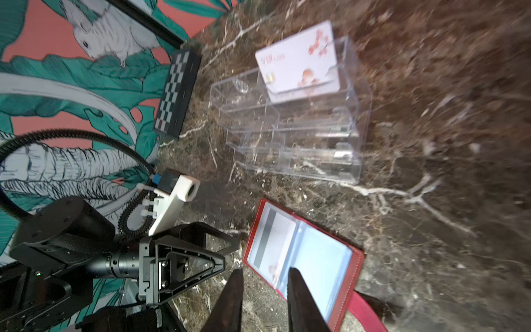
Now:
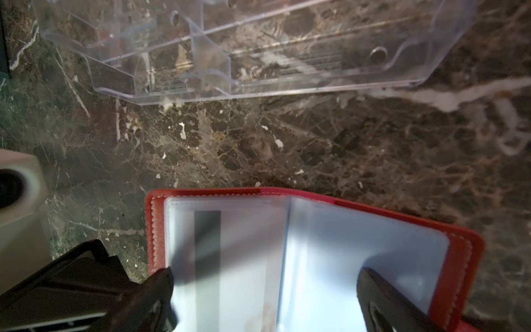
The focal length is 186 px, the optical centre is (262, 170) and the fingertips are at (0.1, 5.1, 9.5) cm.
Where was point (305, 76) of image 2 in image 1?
[318, 172]
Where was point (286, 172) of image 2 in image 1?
[306, 209]
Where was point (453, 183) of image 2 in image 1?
[367, 222]
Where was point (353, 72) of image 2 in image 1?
[334, 175]
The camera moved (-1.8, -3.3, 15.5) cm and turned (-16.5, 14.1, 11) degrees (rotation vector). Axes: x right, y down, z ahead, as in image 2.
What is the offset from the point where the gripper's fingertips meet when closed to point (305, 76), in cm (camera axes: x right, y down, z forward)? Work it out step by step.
In image 1: (318, 172)
Lens distortion: small
Corrected for the turn = (318, 172) rotated by (16.5, -14.1, -11) degrees = (266, 112)
Parallax in x = 266 - 305 = -39 px
Pixels from centre = 266 - 262 = 4 px
Depth = (focal length · move right - pixels from centre · move ahead) / parallax = (186 · (-1.8) - 4 · 15.5) / (-39) = (-334.8 - 62) / (-39) = -396.8 / (-39) = 10.2 cm
Right of the camera ≈ 2.3 cm
Down from the camera ≈ -4.8 cm
Offset = (right, down, depth) - fingertips = (2.3, -4.8, 10.2) - (0.1, 5.1, 9.5) = (2.2, -9.9, 0.7) cm
Would closing now pinch that exact spot? no
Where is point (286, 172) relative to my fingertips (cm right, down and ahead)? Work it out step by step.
In image 1: (306, 209)
Lens distortion: small
Corrected for the turn = (306, 209) rotated by (16.5, -14.1, -11) degrees = (260, 150)
Parallax in x = 260 - 286 = -26 px
Pixels from centre = 260 - 262 = -2 px
Depth = (focal length · move right - pixels from centre · move ahead) / parallax = (186 · (-1.8) - (-2) · 15.5) / (-26) = (-334.8 - (-31)) / (-26) = -303.8 / (-26) = 11.7 cm
Right of the camera = (x - centre x) · depth / focal length = (286 - 262) · 11.7 / 186 = 1.5 cm
Down from the camera = (y - centre y) · depth / focal length = (172 - 170) · 11.7 / 186 = 0.1 cm
Offset = (right, down, depth) - fingertips = (1.5, 0.1, 11.7) - (0.1, 5.1, 9.5) = (1.4, -5.0, 2.2) cm
Would closing now pinch that exact spot? no
